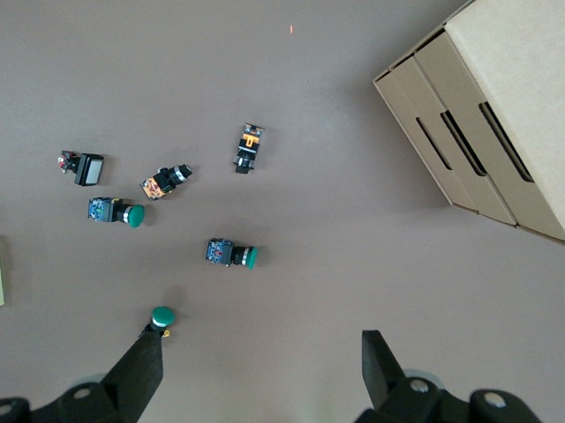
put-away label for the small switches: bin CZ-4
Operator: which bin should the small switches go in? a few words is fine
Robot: bin CZ-4
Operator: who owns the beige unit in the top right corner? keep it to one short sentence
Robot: i can't tell who owns it from a photo.
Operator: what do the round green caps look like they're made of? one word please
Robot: plastic
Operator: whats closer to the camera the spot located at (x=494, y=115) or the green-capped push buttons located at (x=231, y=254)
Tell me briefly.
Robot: The spot located at (x=494, y=115), it seems.
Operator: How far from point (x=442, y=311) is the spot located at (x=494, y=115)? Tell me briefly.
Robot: Roughly 411 mm.
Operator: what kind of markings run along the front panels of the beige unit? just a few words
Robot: long dark slot-like strips
